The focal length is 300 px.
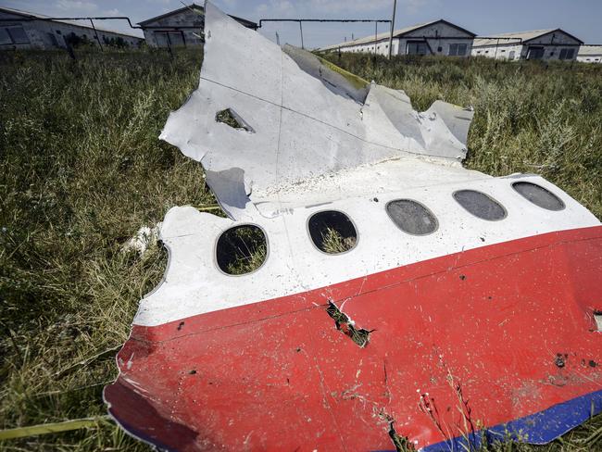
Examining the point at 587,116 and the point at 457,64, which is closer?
the point at 587,116

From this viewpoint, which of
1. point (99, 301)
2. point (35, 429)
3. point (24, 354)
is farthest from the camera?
point (99, 301)

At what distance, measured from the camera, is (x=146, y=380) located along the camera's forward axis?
1.33 m

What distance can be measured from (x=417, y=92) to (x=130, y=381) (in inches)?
278

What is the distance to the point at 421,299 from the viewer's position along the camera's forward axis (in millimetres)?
1572

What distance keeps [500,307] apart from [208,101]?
7.63 ft

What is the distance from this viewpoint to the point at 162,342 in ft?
4.79

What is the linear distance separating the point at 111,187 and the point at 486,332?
3.56m

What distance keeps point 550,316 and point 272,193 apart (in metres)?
1.84

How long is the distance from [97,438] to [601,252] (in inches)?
111

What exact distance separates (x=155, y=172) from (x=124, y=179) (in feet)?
1.06

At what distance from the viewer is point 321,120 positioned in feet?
8.73

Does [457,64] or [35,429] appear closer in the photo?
[35,429]

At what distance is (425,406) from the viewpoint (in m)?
1.34

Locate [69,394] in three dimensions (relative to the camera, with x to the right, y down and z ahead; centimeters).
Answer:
(-107, 78, 139)

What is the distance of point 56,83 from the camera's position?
18.5 ft

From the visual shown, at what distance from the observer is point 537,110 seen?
5.30m

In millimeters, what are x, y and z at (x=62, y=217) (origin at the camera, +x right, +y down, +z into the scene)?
(-2120, -78, 2684)

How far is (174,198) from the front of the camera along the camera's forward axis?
3109 millimetres

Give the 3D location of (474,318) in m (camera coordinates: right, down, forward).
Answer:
(0.89, 0.47, 1.54)

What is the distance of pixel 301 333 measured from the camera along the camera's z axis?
58.1 inches

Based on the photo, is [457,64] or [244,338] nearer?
[244,338]

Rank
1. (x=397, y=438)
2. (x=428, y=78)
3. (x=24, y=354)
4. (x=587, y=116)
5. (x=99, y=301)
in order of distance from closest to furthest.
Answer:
1. (x=397, y=438)
2. (x=24, y=354)
3. (x=99, y=301)
4. (x=587, y=116)
5. (x=428, y=78)
